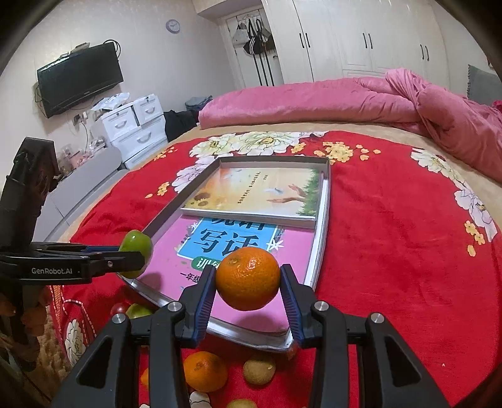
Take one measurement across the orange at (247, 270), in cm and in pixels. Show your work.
True size ≈ 3.9 cm
Edge pixels: (247, 246), (247, 310)
Size in the image = 310 − 246 = 64 px
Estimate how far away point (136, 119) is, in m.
1.16
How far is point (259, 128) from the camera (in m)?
0.63
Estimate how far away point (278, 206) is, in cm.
25.3
